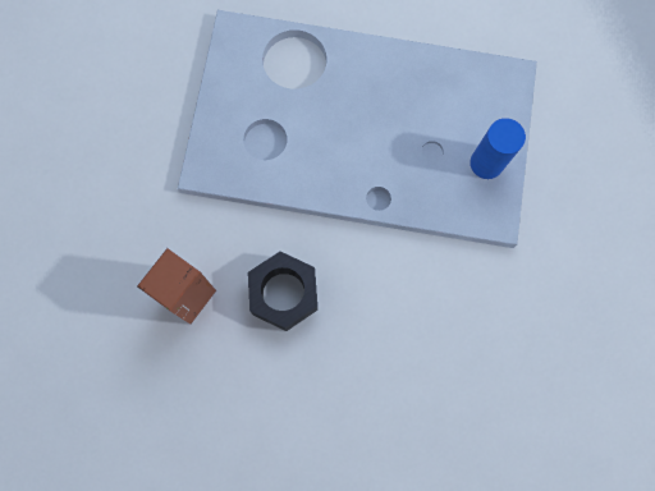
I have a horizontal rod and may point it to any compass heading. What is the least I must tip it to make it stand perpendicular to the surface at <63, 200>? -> approximately 90°
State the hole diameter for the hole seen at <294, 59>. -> approximately 4.1 centimetres
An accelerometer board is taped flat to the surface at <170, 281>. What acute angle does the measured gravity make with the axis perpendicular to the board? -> approximately 0°
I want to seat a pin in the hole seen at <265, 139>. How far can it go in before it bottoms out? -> approximately 0.7 centimetres
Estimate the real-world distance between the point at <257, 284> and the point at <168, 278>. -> approximately 6.0 centimetres
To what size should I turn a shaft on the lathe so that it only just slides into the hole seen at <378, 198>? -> approximately 1.5 centimetres
